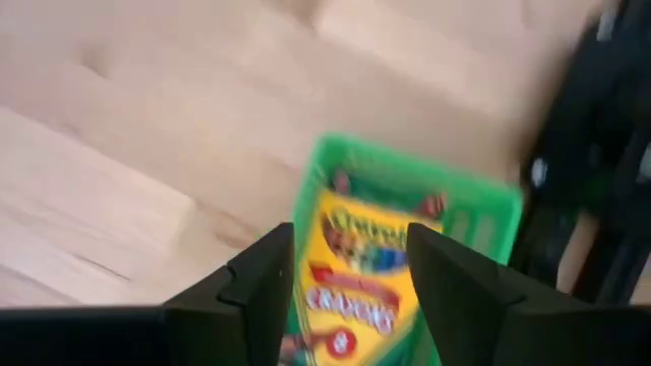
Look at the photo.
* **measured fingertip distance to the yellow-and-green crayon box at 355,275:** 3.3 in
